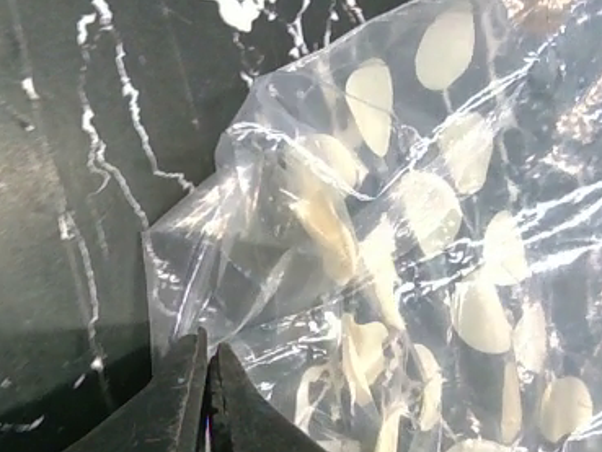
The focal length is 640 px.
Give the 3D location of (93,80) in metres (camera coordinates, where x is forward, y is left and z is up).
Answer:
(0.137, 0.045, 0.032)

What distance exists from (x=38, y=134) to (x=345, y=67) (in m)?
0.099

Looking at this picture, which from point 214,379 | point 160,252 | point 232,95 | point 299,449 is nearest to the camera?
point 299,449

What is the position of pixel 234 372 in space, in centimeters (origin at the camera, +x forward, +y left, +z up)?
(11.8, 1.3, -2.7)

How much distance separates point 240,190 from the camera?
0.163 meters

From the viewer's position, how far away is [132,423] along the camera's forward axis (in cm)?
9.0

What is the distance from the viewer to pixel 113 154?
0.455ft

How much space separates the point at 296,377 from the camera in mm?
167

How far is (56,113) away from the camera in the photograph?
13.0 cm

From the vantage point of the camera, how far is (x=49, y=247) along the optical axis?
0.126 metres

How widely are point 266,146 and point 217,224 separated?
0.088 ft

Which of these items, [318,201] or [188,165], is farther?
[318,201]

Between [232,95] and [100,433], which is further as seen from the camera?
[232,95]

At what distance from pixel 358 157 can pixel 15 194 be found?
100 mm

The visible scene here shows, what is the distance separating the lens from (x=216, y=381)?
11.3cm

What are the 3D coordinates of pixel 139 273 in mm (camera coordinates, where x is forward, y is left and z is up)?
(141, 36, -11)

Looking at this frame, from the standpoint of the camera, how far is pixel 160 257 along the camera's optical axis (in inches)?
5.71

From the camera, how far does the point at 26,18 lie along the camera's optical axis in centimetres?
12.7

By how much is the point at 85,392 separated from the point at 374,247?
0.307ft

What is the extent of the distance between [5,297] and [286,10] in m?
0.111

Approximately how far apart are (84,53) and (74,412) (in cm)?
7.7

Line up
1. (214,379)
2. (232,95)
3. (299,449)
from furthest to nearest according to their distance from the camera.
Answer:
(232,95) → (214,379) → (299,449)

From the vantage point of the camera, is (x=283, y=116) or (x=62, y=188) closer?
(x=62, y=188)
